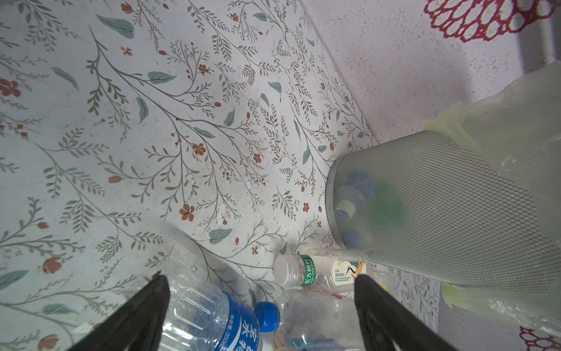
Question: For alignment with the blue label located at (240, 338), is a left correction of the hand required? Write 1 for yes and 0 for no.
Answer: 1

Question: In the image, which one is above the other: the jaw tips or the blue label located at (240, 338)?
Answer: the jaw tips

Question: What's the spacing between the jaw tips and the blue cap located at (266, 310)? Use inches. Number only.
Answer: 7.2

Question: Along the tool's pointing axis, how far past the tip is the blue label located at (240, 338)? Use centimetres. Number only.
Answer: 4.1

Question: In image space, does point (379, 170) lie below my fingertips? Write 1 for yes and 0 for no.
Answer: 0

